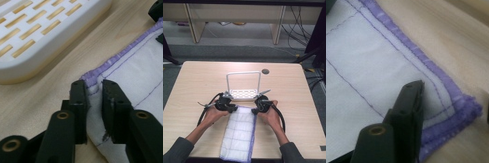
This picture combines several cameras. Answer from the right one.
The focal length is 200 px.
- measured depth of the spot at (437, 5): 132 millimeters
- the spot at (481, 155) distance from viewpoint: 103 millimeters
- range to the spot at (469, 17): 125 millimeters
